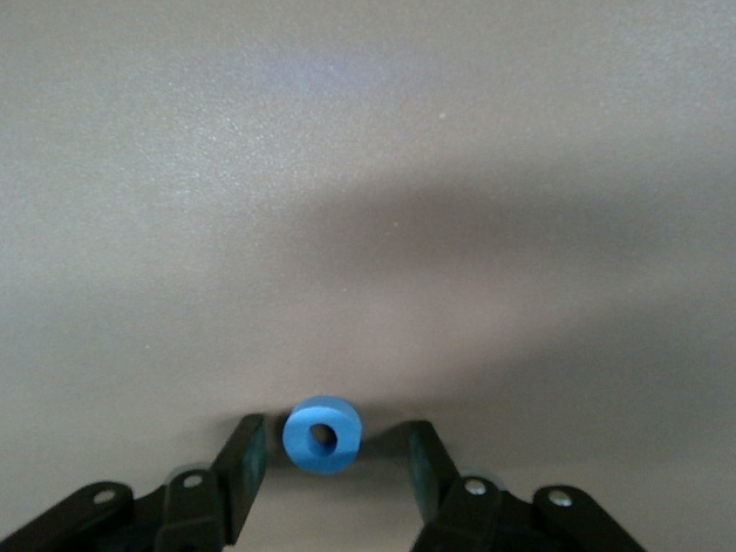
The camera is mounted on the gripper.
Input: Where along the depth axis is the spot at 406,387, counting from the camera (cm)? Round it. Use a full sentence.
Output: The distance between the lens and the spot at 406,387 is 15cm.
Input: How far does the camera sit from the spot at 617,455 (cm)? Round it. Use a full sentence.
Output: The spot at 617,455 has a depth from the camera of 15cm.
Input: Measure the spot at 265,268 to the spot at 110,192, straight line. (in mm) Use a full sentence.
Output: The distance from the spot at 265,268 to the spot at 110,192 is 55mm.
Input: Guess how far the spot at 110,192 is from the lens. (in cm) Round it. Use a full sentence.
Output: The spot at 110,192 sits 14cm from the camera.
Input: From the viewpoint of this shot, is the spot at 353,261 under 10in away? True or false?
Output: True
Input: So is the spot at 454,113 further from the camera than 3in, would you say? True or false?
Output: True
